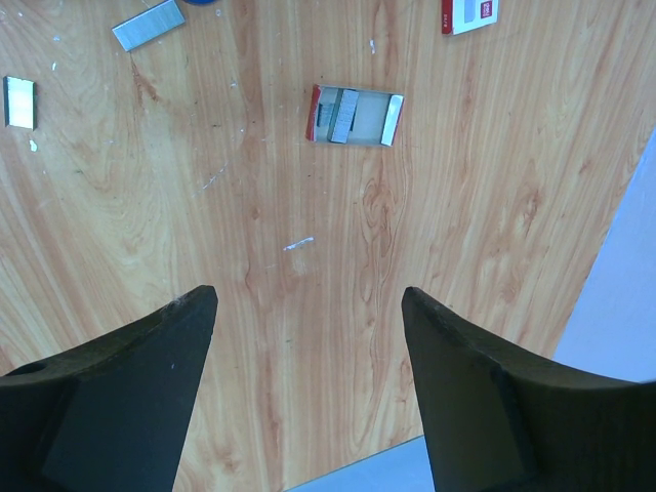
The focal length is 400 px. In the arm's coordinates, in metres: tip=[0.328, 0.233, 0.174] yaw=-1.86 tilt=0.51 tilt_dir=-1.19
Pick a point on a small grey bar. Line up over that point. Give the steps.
Small grey bar: pixel (165, 15)
Going straight down, the gripper lands at: (221, 160)
Offset right in the image ≈ -0.021 m
Offset up in the image ≈ 0.087 m
Image right, in the arm's axes = (cos(yaw), sin(yaw)) = (cos(-1.86), sin(-1.86)) = (-0.285, -0.958)
Image up, in the arm's axes = (-sin(yaw), cos(yaw)) = (0.958, -0.285)
Move = offset right * image right + offset up * image up = -0.021 * (-0.285, -0.958) + 0.087 * (0.958, -0.285) = (0.089, -0.005) m
Target = tip + move = (0.328, 0.233) + (0.089, -0.005) = (0.417, 0.228) m
Distance to move = sqrt(0.089^2 + (-0.005)^2) = 0.089 m
Lined up to begin with (within 0.02 m)? 0.089 >= 0.02, so no
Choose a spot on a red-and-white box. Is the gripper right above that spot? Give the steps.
Red-and-white box: pixel (463, 15)
Going straight down, the gripper lands at: (221, 160)
Offset right in the image ≈ 0.173 m
Offset up in the image ≈ 0.086 m
Image right, in the arm's axes = (cos(yaw), sin(yaw)) = (cos(-1.86), sin(-1.86)) = (-0.285, -0.958)
Image up, in the arm's axes = (-sin(yaw), cos(yaw)) = (0.958, -0.285)
Move = offset right * image right + offset up * image up = 0.173 * (-0.285, -0.958) + 0.086 * (0.958, -0.285) = (0.033, -0.190) m
Target = tip + move = (0.328, 0.233) + (0.033, -0.190) = (0.361, 0.043) m
Distance to move = sqrt(0.033^2 + (-0.190)^2) = 0.193 m
Lined up (within 0.02 m)? 0.193 >= 0.02, so no
